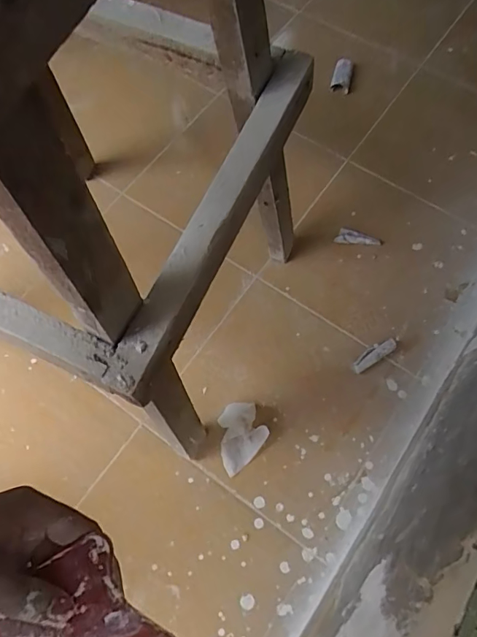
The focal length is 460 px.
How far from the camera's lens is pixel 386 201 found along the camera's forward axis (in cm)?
110.0

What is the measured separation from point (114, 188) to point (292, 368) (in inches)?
23.83

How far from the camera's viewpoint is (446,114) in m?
1.177

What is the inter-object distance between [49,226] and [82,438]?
68.8 centimetres

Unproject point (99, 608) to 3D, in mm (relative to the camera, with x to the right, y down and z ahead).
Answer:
(-80, 167, 266)

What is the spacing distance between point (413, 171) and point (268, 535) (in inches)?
34.80

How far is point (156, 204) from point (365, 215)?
20.60 inches

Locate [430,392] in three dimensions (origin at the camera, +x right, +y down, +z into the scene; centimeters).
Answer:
(38.4, 14.8, 92.5)

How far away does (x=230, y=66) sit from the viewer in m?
0.564

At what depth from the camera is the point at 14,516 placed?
0.848 feet

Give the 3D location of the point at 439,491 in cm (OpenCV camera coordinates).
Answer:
(26.9, 23.2, 61.9)

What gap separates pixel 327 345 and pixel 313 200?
0.361m

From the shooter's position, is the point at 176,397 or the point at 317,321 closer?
the point at 176,397

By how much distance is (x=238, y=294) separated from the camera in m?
1.009

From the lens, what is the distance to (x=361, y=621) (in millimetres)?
584

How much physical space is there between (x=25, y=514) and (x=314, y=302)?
809 mm

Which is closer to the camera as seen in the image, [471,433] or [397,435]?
[471,433]

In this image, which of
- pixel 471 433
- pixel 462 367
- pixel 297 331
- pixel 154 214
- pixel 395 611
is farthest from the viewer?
pixel 154 214

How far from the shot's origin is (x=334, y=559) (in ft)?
2.691

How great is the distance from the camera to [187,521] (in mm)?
852

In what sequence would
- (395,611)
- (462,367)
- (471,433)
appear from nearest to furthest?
(395,611), (471,433), (462,367)

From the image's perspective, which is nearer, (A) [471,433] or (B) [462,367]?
(A) [471,433]

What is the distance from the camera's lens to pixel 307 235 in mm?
1065
